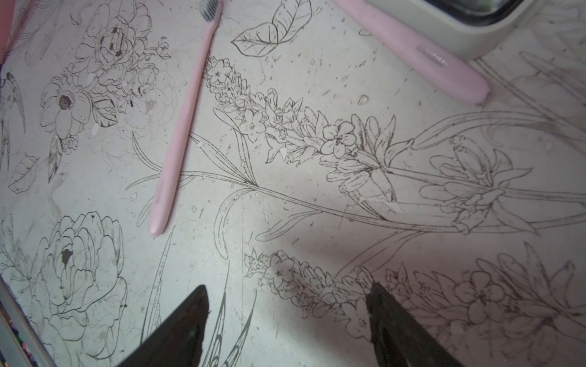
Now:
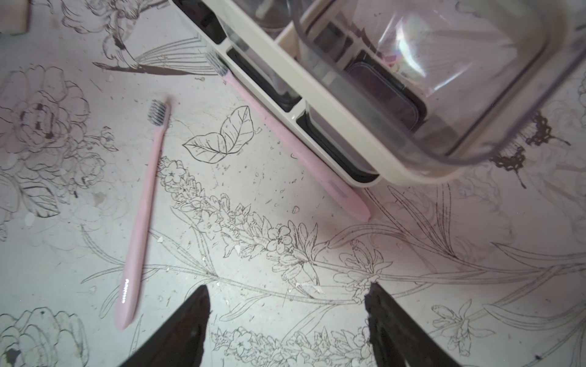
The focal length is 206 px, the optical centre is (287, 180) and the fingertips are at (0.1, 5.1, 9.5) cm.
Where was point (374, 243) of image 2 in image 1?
[494, 140]
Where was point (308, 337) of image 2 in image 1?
[375, 276]
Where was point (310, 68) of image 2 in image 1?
out of view
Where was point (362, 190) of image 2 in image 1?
[472, 61]
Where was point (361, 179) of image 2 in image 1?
[482, 22]
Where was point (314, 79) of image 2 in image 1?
out of view
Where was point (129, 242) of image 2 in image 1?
[169, 148]
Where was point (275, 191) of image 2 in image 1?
[336, 78]
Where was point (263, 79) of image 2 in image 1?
out of view
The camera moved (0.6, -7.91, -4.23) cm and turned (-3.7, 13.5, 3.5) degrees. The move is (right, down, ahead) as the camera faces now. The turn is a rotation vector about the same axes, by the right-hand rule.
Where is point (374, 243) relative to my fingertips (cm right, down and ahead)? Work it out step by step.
Match in image 1: (494, 140)
Lens distortion: small
Corrected for the turn = (494, 140) rotated by (3.7, -13.5, -3.5) degrees = (413, 125)
Disparity in y = 125 - 243 = -118 px
Pixels from centre = 125 - 180 = -55 px
Depth = (focal length * move down - pixels from centre * move ahead) / disparity = (206 * (-7.91) - (-55) * (-4.23)) / (-118) = (-1629.46 - 232.65) / (-118) = -1862.11 / (-118) = 15.8 cm
Right of the camera: about 6.7 cm
Down from the camera: about 4.5 cm
From the fingertips = (right, down, depth) - fingertips = (6.7, 4.5, 15.8) - (0.1, 5.1, 9.5) = (6.6, -0.6, 6.3) cm
Between the fingers? no
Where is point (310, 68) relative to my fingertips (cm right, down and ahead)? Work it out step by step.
Match in image 1: out of view, so can't triangulate
Depth: about 8.0 cm
Right of the camera: about 0.9 cm
Down from the camera: about -4.0 cm
From the fingertips = (right, down, depth) - fingertips = (0.9, -4.0, 8.0) - (0.1, 5.1, 9.5) = (0.8, -9.1, -1.5) cm
Between the fingers? no
